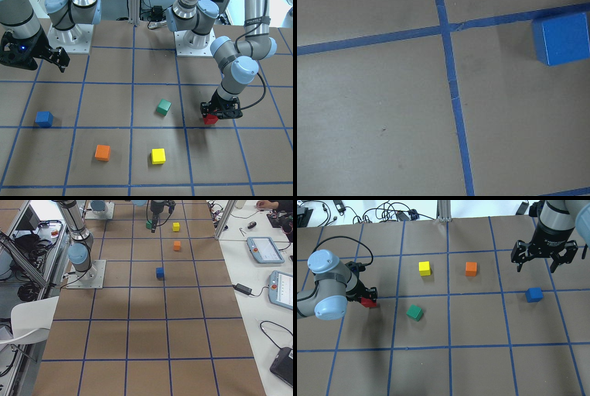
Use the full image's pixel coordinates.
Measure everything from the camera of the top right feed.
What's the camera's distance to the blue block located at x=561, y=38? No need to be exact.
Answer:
38 centimetres
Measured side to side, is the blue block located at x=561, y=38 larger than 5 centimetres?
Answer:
yes
